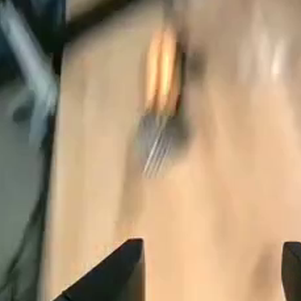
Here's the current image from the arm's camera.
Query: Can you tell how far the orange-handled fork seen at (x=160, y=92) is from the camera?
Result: 20.0 inches
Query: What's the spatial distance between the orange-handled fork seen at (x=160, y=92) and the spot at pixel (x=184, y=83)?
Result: 1.3 inches
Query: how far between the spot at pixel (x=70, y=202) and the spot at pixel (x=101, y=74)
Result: 8.0 inches
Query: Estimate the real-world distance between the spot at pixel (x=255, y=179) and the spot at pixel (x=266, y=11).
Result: 8.7 inches
